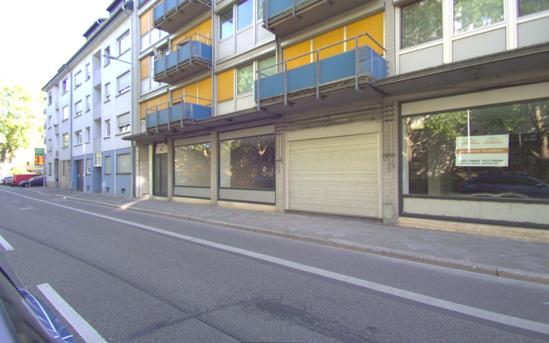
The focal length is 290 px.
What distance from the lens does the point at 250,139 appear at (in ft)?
40.5

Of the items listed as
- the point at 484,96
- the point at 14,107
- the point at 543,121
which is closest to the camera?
the point at 484,96

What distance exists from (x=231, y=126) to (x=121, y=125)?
40.8ft

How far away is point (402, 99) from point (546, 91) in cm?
283

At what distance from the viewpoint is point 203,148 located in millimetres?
16179

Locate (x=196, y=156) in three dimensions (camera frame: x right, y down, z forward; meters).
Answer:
(-4.39, -0.80, 16.96)

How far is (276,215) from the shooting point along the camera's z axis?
33.6 ft

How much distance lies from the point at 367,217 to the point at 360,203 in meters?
0.45

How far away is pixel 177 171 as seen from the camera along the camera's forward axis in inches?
630

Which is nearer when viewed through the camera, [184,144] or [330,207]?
[330,207]

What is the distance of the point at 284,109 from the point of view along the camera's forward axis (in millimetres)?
9620

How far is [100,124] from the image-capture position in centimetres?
2516

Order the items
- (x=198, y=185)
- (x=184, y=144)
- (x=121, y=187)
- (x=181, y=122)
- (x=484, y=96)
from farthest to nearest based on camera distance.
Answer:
(x=121, y=187), (x=198, y=185), (x=184, y=144), (x=181, y=122), (x=484, y=96)

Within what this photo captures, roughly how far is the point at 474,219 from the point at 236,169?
14.5 metres

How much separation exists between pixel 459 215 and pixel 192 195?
37.1 ft

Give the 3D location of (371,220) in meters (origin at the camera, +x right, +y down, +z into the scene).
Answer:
(2.94, 1.40, 8.28)

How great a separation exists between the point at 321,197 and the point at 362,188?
1.43m

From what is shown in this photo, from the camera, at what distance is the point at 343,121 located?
29.2 feet

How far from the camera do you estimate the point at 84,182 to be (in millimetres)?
25990

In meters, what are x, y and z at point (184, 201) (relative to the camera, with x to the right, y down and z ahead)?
(-4.47, 1.60, 14.90)

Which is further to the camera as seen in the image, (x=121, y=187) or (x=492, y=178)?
(x=121, y=187)

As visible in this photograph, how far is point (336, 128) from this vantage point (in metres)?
9.09

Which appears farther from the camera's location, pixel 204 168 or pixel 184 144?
pixel 204 168
